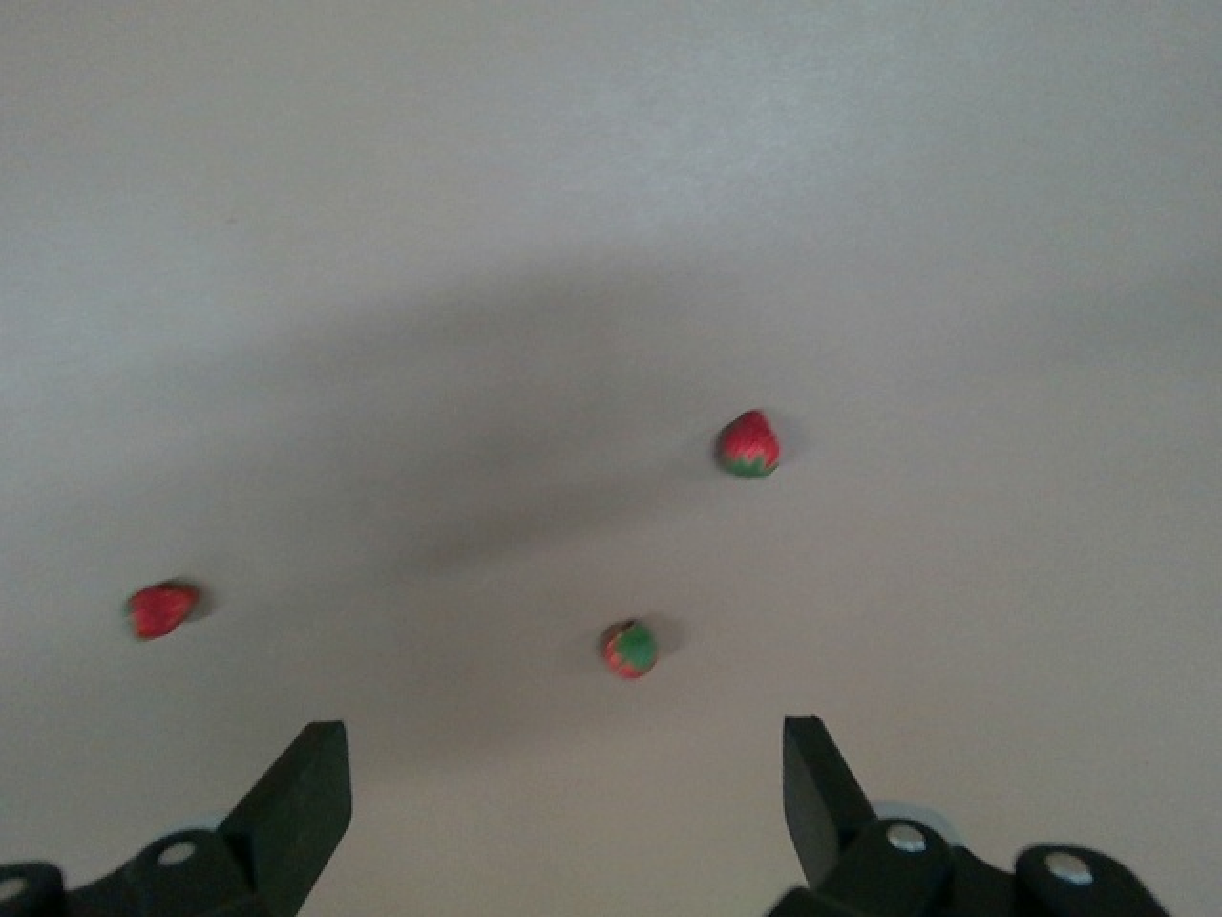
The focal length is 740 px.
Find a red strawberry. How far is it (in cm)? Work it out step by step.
Position in the image: (749, 447)
Opposite edges: (733, 422), (762, 476)
Apparent size = sqrt((762 - 733)^2 + (476 - 422)^2) = 61 px
Real size: about 3.4 cm
Depth = focal length * real size / apparent size = 740 * 3.4 / 61 = 41.2 cm
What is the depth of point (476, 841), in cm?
51.6
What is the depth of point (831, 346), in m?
0.408
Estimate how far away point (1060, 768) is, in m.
0.501
